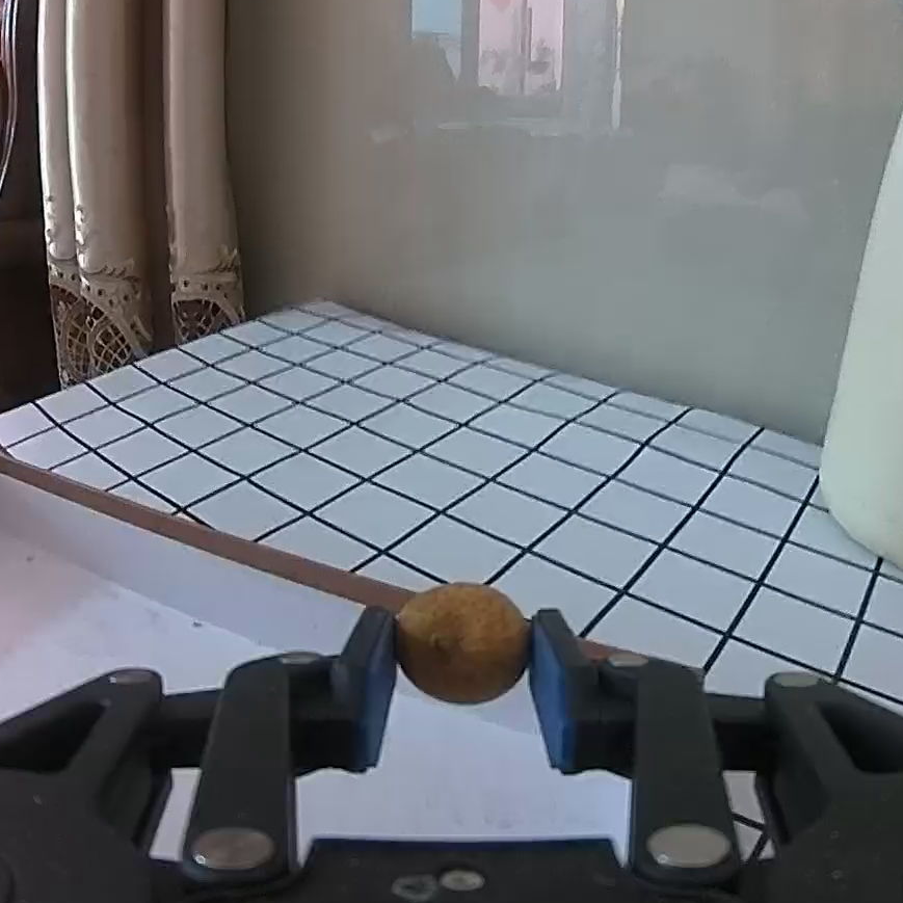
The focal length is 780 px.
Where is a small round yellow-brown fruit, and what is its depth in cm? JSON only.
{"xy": [461, 639], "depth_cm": 13.2}
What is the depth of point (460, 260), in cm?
55.6
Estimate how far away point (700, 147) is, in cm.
42.2
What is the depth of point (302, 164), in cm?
61.9
